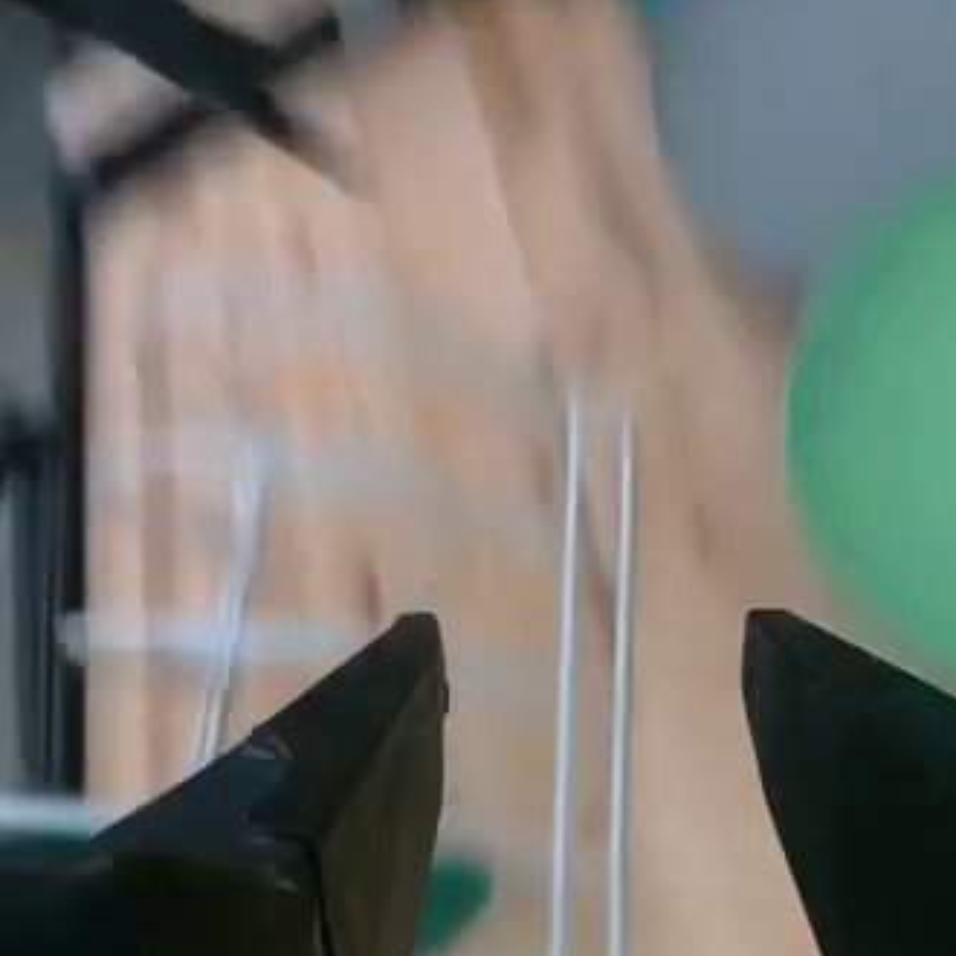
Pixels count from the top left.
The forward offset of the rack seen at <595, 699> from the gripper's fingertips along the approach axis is 11.6 inches.
